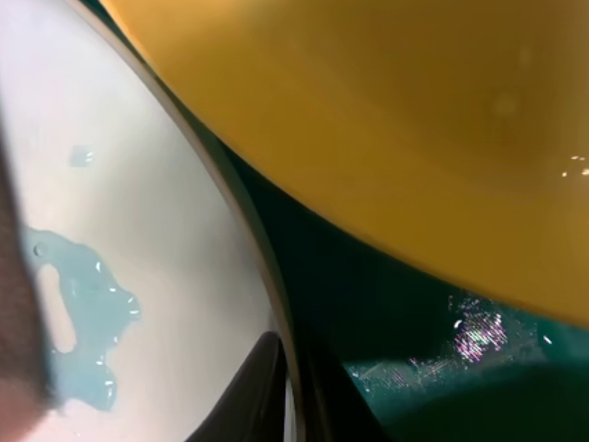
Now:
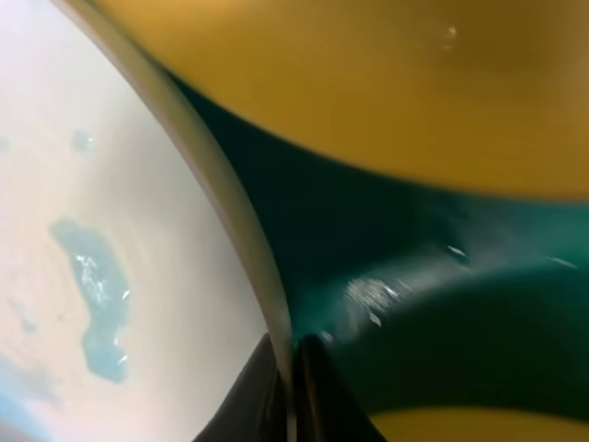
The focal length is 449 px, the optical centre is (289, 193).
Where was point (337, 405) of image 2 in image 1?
on the gripper
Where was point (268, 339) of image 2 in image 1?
on the gripper
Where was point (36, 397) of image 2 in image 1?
out of view
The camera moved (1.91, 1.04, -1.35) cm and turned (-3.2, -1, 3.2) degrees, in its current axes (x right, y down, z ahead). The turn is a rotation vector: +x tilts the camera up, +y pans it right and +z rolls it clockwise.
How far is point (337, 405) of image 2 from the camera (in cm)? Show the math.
Match in image 1: it moves with the camera, so can't triangulate
Depth by eye ≈ 6.3 cm
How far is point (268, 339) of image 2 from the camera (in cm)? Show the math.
Match in image 1: it moves with the camera, so can't triangulate
Depth by eye ≈ 8.7 cm
